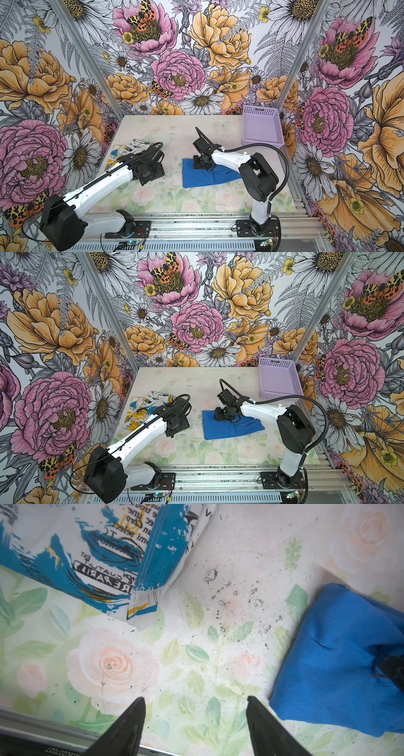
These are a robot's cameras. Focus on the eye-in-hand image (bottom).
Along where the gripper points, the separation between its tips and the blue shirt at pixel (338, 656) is 9 centimetres.
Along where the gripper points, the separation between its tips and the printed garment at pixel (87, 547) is 7 centimetres.
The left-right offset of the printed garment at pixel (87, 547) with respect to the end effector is 9 centimetres left.
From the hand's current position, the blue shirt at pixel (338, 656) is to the right.
